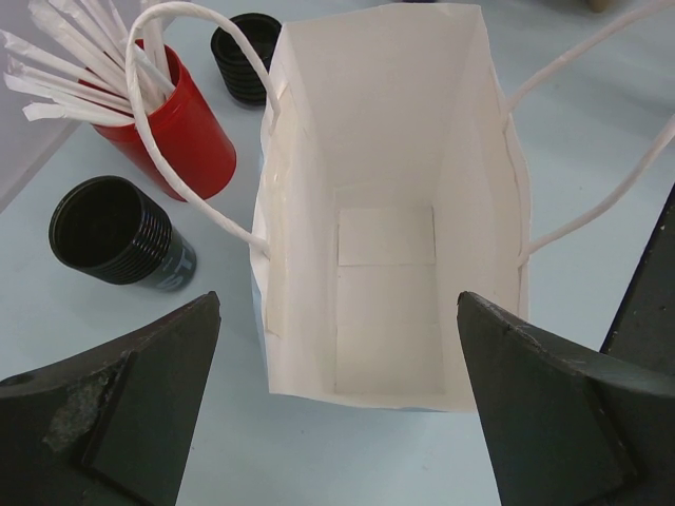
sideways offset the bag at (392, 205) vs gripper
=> 2.5 inches to the right
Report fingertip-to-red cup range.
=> roughly 13.6 inches
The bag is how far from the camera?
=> roughly 18.9 inches
